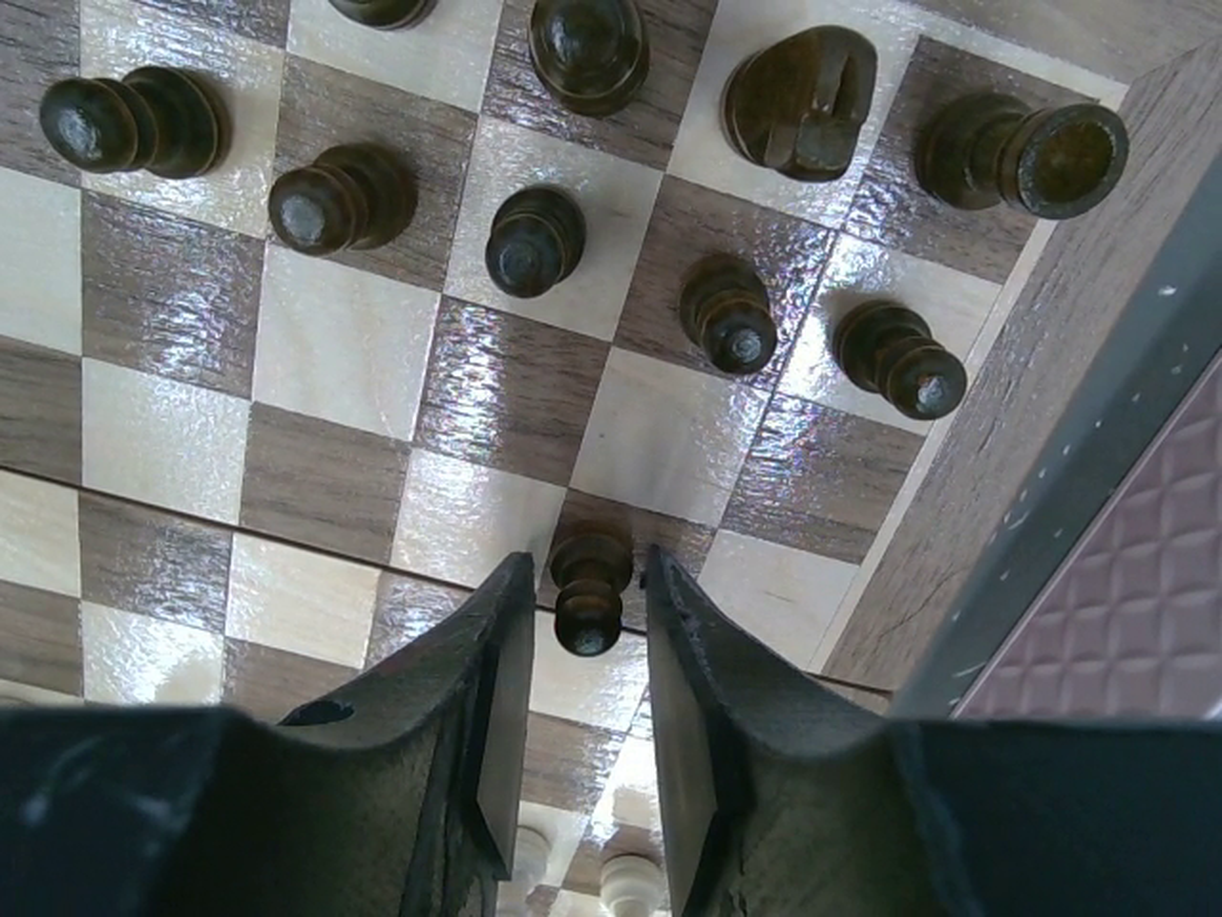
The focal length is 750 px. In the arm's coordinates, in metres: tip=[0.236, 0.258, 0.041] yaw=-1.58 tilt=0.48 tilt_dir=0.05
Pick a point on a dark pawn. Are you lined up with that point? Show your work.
Dark pawn: pixel (155, 119)
Where the gripper would land: (592, 566)
Gap right in the image ≈ -0.061 m
Gap up in the image ≈ 0.080 m
Image right, in the arm's axes = (cos(yaw), sin(yaw)) = (cos(-1.58), sin(-1.58)) = (-0.009, -1.000)
Image up, in the arm's axes = (-sin(yaw), cos(yaw)) = (1.000, -0.009)
Move = gap right × image right + gap up × image up = -0.061 × (-0.009, -1.000) + 0.080 × (1.000, -0.009) = (0.081, 0.060) m
Goal = tip + move = (0.236, 0.258) + (0.081, 0.060) = (0.317, 0.318) m
Length of the move = √(0.081² + 0.060²) = 0.101 m
Lined up (within 0.02 m)? 0.101 ≥ 0.02, so no
